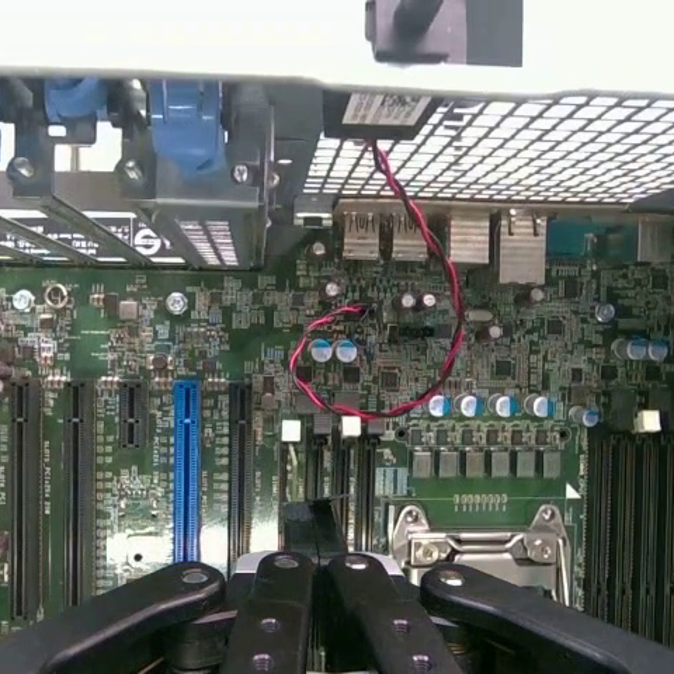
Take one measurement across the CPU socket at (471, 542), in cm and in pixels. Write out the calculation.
True span: about 7.3 cm
Edges: (396, 532), (571, 556)
Span in the image = sqrt((571 - 396)^2 + (556 - 532)^2) = 177 px
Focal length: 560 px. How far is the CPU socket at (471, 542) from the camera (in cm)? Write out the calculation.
Distance from the camera = focal length * true span / span in the image = 560 * 7.3 / 177 = 23.1 cm
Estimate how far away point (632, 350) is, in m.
0.214
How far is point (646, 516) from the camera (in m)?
0.221
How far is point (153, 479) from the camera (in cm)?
21.5
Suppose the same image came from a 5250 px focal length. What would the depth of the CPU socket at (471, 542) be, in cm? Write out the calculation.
Distance from the camera = focal length * true span / span in the image = 5250 * 7.3 / 177 = 216.5 cm
